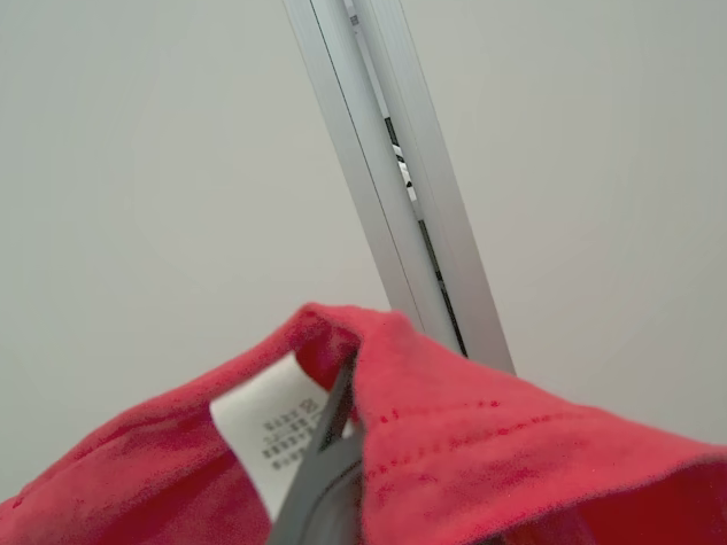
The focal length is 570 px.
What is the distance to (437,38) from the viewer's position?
1.104 ft

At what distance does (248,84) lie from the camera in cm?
38.3

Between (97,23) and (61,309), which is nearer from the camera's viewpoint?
(97,23)

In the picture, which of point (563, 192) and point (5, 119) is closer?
point (563, 192)

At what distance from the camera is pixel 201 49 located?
388 millimetres

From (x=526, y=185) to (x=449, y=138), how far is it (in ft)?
0.18

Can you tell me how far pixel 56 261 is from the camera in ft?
1.62

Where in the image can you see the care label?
[270, 428]

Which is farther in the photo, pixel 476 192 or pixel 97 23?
pixel 97 23

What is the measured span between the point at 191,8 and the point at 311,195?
155 millimetres

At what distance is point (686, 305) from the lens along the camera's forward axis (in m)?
0.33

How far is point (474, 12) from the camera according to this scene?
32.4cm

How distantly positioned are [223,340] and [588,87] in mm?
322

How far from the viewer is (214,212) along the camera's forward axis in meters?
0.43

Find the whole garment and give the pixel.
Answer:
(138, 532)

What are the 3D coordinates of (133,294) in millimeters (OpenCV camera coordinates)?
(-190, 18, 478)

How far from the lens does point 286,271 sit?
0.42 metres

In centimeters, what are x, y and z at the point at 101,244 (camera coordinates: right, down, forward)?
(-21.4, -2.3, 47.2)

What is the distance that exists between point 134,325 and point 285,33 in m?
0.27
